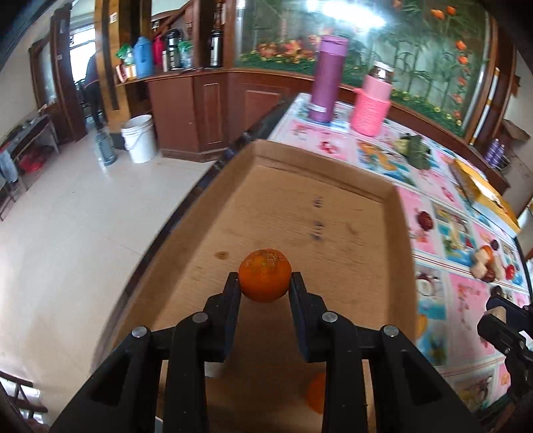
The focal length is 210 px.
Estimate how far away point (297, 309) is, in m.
0.09
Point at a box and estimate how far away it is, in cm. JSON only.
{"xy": [335, 218], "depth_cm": 22.6}
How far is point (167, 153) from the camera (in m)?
1.53
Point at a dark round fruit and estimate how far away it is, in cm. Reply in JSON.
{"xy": [424, 220], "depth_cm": 23.0}
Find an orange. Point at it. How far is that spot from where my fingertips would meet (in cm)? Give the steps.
Where the fingertips would meet: at (265, 277), depth ≈ 13.1 cm
Orange: at (265, 271), depth ≈ 10.7 cm
Forward = object depth − fingertip depth = 10.7 − 13.1 = -2.4 cm
Right of the fingertips ≈ 0.0 cm
Down from the fingertips ≈ -1.0 cm
Straight-line distance = √(forward² + right² + down²) = √((-2.4)² + 0.0² + (-1.0)²) = 2.6 cm
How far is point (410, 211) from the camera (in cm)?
25.7
